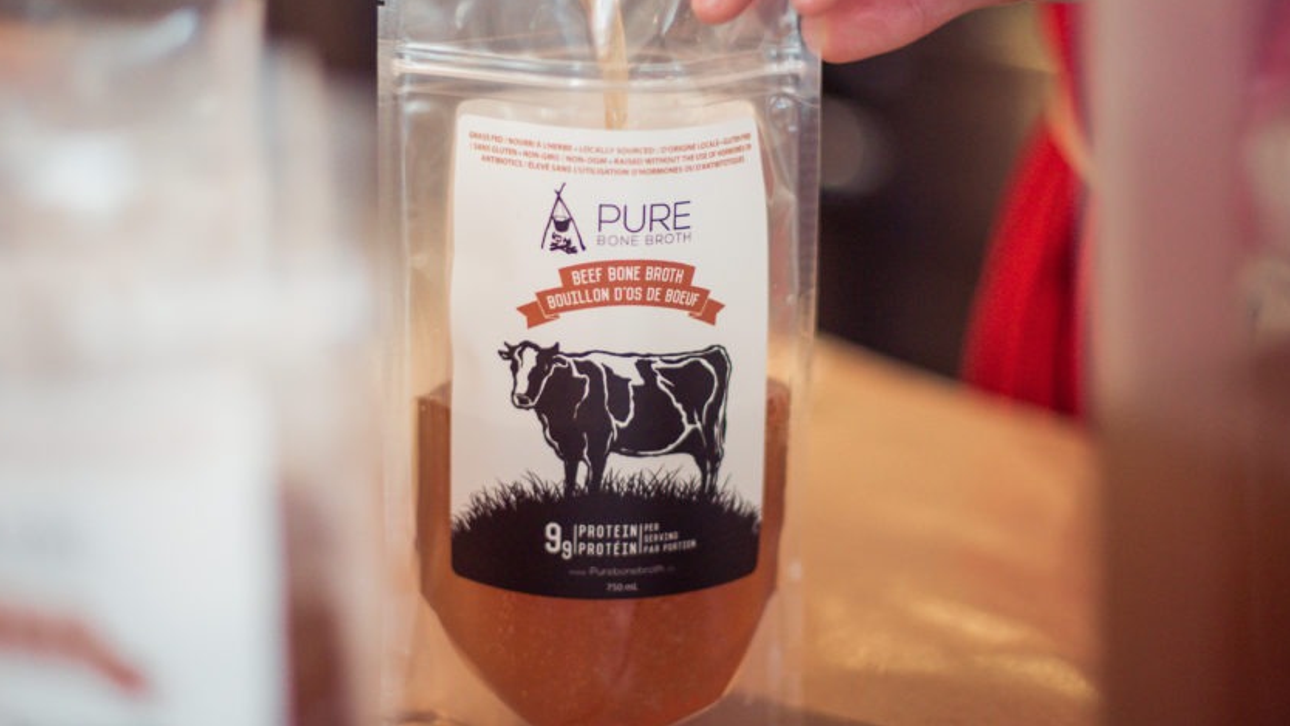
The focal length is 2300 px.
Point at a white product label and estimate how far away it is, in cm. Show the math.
Pixel: (608, 353)
Opposite edges: (608, 130), (608, 596)
Span in the image = 596 - 130 = 466 px
True span ~ 14.9 cm
Depth = focal length * true span / span in the image = 2300 * 14.9 / 466 = 73.5 cm
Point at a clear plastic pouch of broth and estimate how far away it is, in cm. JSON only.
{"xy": [596, 335], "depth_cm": 73.2}
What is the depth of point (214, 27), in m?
0.594
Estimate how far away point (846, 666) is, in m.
0.793
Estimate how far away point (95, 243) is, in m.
0.522
